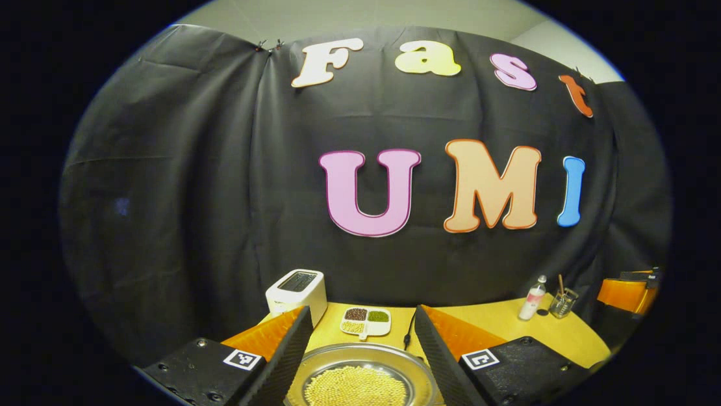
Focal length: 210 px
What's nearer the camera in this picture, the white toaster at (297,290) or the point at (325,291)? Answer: the white toaster at (297,290)
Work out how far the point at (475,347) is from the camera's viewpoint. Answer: 2.8 inches
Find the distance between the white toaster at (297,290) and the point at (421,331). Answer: 18.4 inches
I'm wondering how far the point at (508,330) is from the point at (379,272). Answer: 20.1 inches
